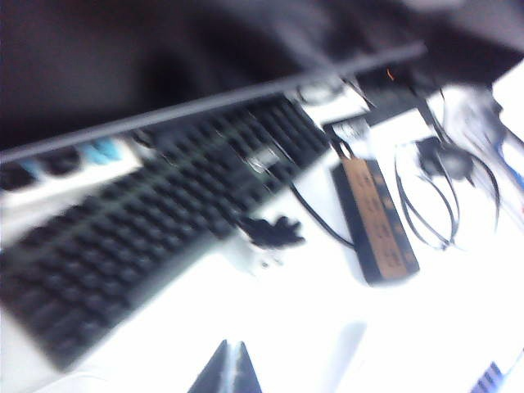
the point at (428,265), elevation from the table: 0 millimeters.
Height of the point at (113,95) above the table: 185 millimeters.
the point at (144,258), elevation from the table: 38 millimeters.
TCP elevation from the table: 327 millimeters.
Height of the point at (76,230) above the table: 44 millimeters.
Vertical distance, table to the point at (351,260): 0 millimeters.
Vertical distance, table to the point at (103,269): 39 millimeters.
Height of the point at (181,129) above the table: 43 millimeters.
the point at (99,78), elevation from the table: 206 millimeters.
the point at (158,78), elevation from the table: 192 millimeters.
